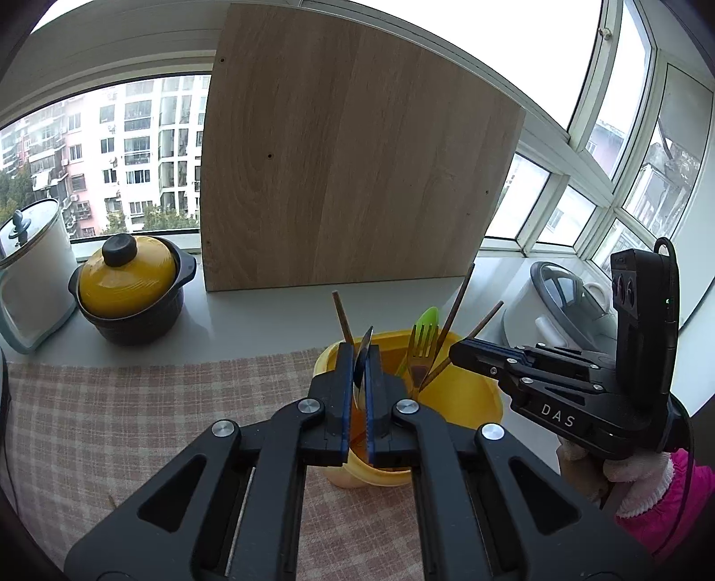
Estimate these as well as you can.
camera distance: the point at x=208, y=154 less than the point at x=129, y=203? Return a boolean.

true

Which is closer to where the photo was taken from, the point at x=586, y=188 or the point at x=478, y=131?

Should be the point at x=478, y=131.

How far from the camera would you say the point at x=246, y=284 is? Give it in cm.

That's 40.7 cm.

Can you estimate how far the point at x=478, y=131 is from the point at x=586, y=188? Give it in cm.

Straight line: 78.6 cm.

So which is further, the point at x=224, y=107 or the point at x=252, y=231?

The point at x=252, y=231, by depth.

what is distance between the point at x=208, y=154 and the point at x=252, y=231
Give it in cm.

It's about 12.6 cm.

